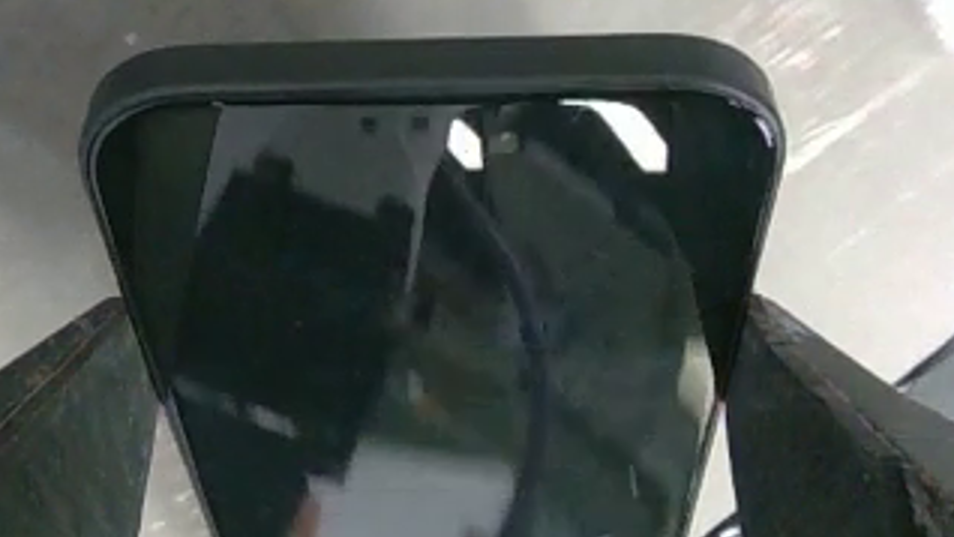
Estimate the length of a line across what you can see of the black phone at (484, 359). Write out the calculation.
True span: about 6.9 cm
Edges: (152, 366), (734, 355)
Span in the image = sqrt((734 - 152)^2 + (366 - 355)^2) = 582 px
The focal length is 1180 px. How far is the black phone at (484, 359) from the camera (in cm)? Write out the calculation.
Depth = focal length * true span / span in the image = 1180 * 6.9 / 582 = 14.0 cm
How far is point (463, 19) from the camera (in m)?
0.17
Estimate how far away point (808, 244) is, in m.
0.22
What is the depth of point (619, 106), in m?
0.11
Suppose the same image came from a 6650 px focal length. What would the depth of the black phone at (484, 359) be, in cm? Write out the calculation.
Depth = focal length * true span / span in the image = 6650 * 6.9 / 582 = 78.8 cm
